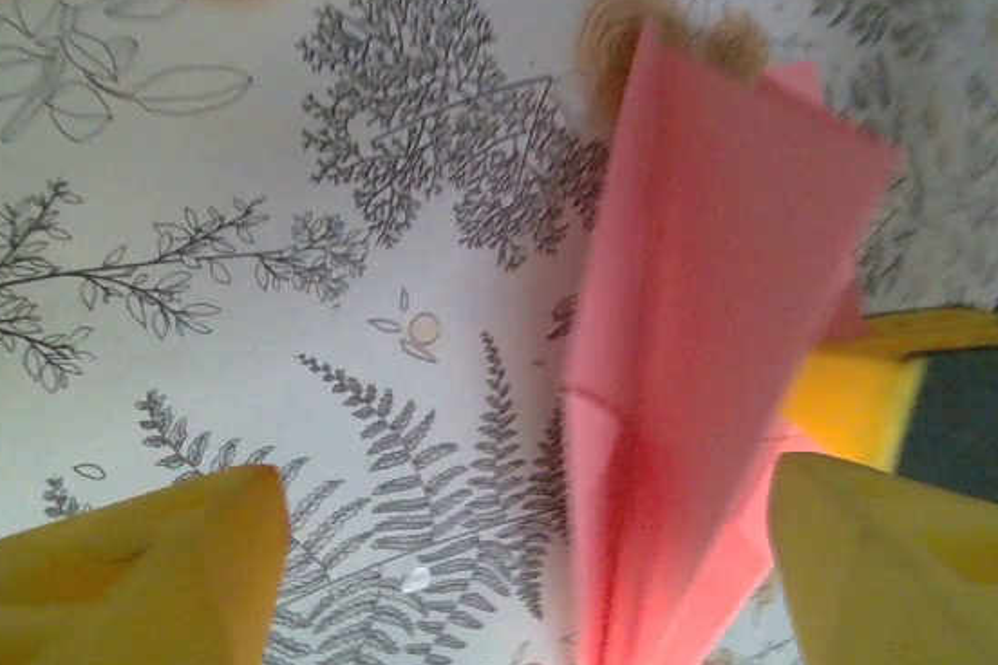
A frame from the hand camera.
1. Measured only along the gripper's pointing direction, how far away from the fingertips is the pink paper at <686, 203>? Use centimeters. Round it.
The gripper's remaining advance to be level with the pink paper at <686, 203> is 9 centimeters.
